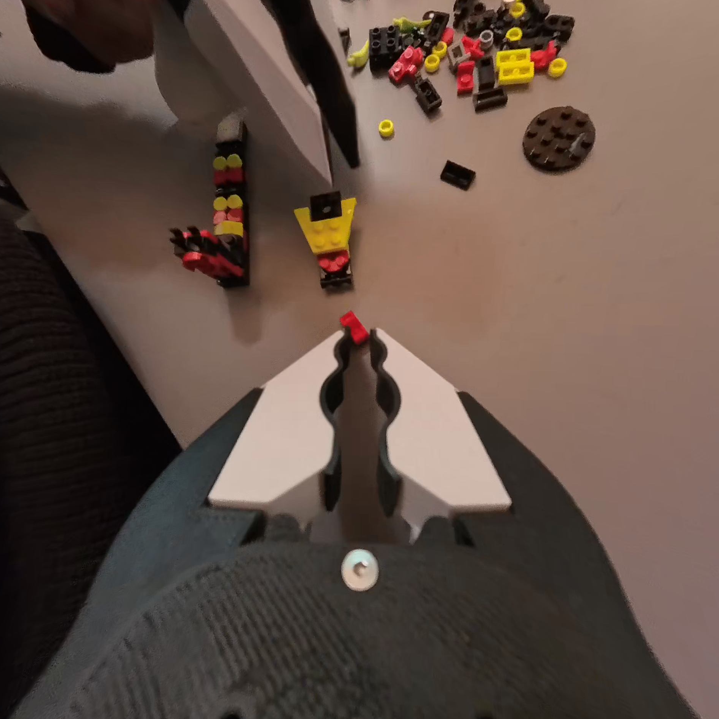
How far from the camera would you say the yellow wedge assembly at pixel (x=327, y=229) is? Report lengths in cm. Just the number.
14.9
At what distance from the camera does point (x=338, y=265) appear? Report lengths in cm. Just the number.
15.1
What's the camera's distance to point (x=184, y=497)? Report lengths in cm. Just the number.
6.5
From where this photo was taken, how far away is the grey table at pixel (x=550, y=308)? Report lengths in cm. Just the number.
14.4
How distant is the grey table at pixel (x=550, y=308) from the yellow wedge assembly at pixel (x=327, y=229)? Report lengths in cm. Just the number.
11.3
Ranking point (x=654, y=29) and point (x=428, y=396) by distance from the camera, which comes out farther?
point (x=654, y=29)
